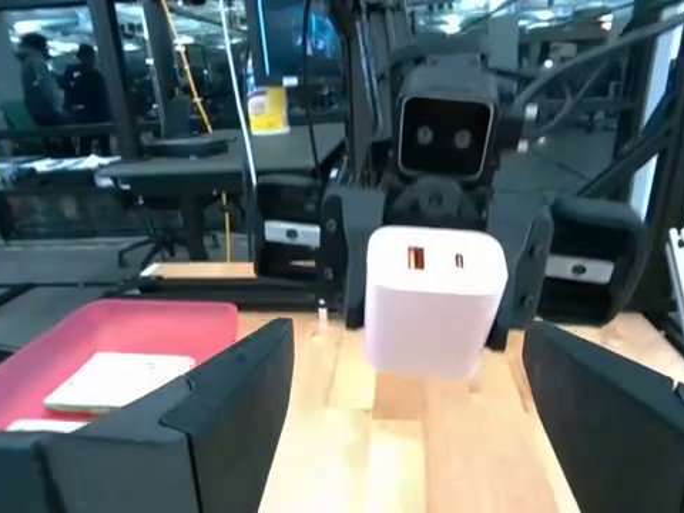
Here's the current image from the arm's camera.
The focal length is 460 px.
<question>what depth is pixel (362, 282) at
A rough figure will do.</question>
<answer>167 mm</answer>
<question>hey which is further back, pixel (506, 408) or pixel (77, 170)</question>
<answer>Pixel (77, 170)</answer>
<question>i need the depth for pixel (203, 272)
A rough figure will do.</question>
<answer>768 mm</answer>
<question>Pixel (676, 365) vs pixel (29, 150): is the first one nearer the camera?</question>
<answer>Yes</answer>
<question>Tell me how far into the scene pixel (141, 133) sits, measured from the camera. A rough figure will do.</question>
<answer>1021 mm</answer>
